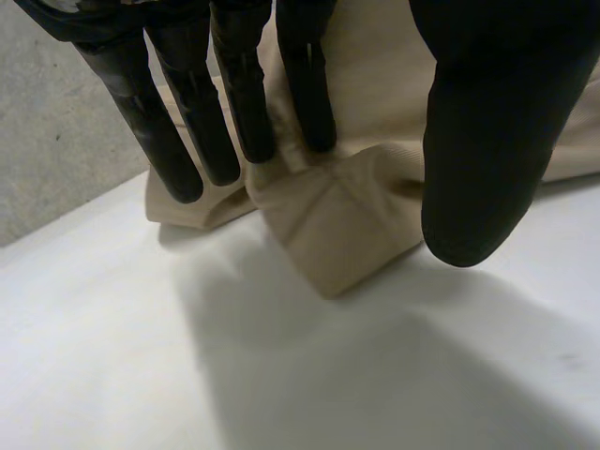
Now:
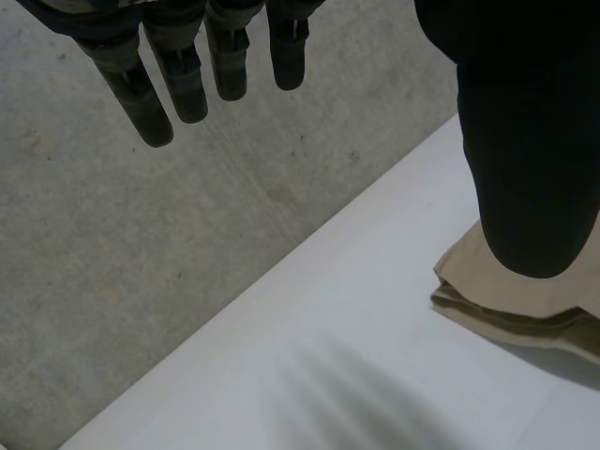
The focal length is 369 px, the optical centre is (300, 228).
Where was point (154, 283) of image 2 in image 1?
[20, 139]
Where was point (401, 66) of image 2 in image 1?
out of view
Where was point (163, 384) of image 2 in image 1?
[14, 259]
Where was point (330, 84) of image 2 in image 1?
out of view
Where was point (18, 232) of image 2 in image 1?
out of view
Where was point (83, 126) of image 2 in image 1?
out of view
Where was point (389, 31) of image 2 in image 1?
out of view
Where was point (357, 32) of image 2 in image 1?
out of view
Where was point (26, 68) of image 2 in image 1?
out of view
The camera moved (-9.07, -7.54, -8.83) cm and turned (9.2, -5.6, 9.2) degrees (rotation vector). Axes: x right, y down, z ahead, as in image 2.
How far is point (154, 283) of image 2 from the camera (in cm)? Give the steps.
Match in image 1: (20, 139)
Lens distortion: small
Without the rotation = (20, 139) rotated by (-9.2, 5.6, -9.2) degrees = (72, 242)
Shift in x = 72 - 154 = -82 px
Pixels from centre = 72 - 300 = -228 px
Depth = (focal length · move right - pixels from centre · move ahead) / shift = (369 · (-9.07) - (-228) · (-8.83)) / (-82) = (-3346.83 - 2013.24) / (-82) = -5360.07 / (-82) = 65.4 cm
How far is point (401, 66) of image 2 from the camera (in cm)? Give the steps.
Match in image 1: out of view, so can't triangulate
Estimated depth ≈ 81.4 cm
